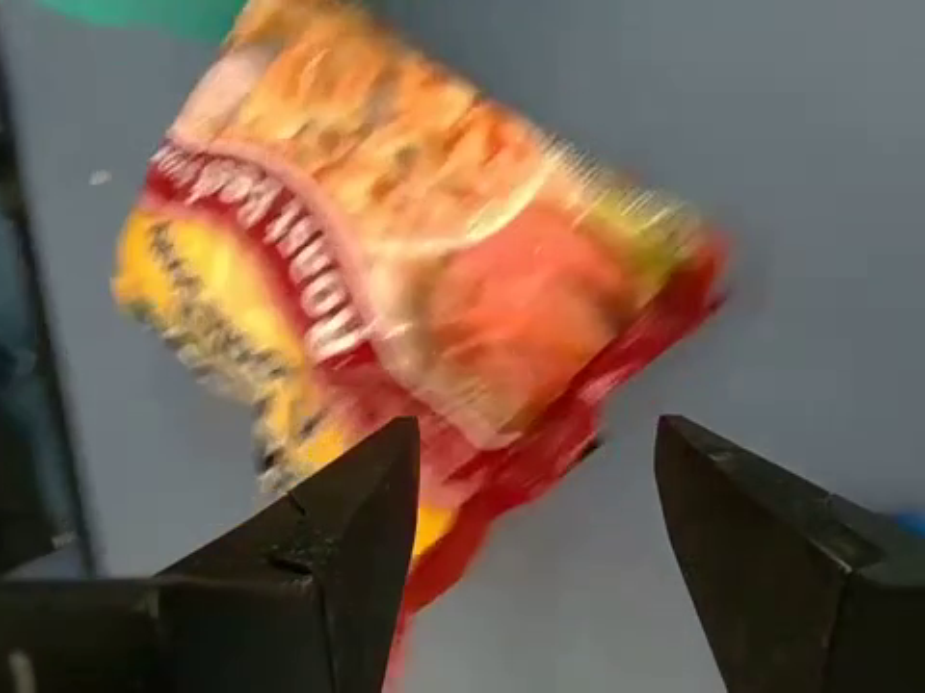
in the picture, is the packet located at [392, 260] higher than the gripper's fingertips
Yes.
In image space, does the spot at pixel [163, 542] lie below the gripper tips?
Yes.
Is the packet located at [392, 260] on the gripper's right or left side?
Left.
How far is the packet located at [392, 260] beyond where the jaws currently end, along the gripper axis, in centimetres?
1.2 centimetres.
